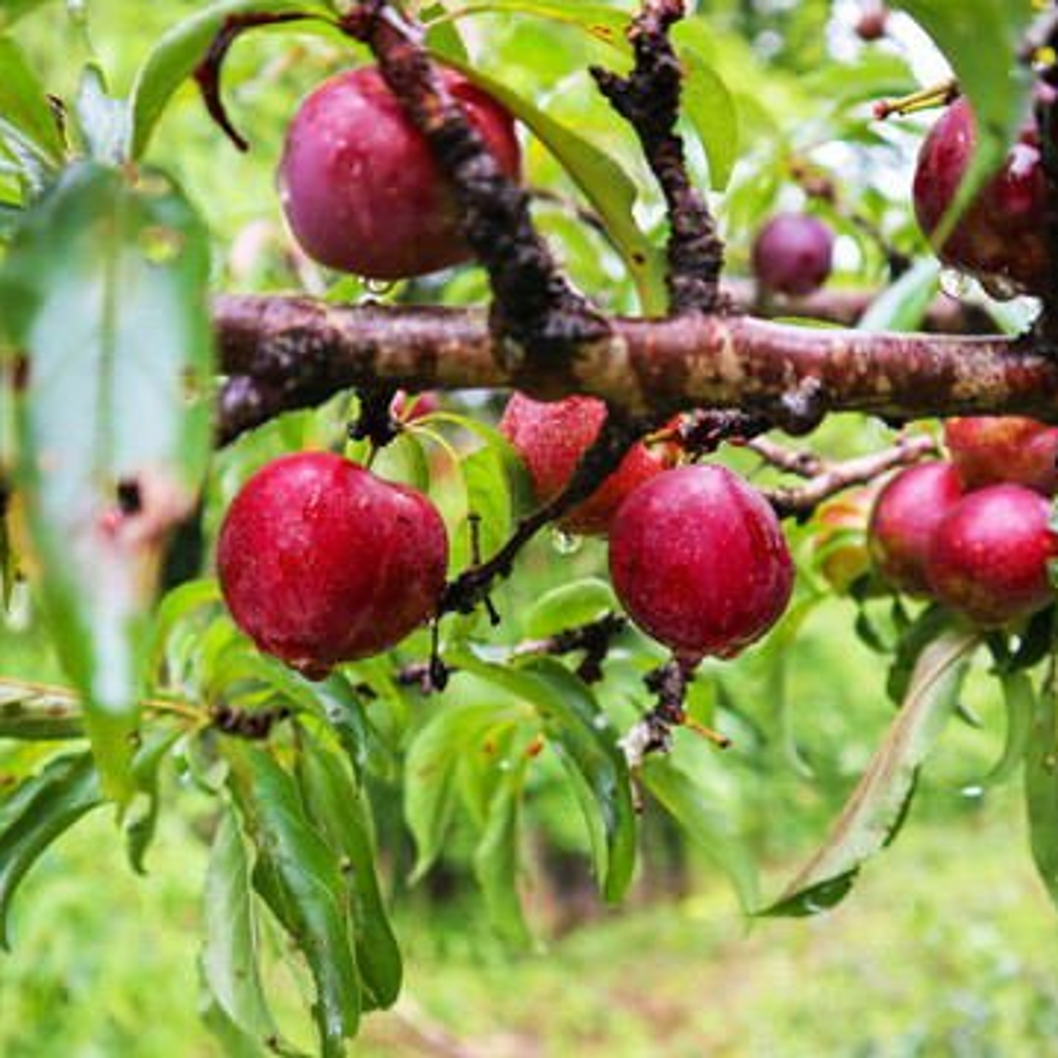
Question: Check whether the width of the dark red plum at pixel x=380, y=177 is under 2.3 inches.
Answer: Yep

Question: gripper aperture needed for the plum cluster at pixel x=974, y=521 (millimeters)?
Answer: 58

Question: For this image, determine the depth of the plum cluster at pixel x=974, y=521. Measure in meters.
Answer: 0.453

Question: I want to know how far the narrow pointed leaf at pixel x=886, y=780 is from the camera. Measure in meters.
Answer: 0.416

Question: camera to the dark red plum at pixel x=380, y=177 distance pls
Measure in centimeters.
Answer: 30.9

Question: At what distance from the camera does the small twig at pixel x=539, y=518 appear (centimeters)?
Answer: 34.1

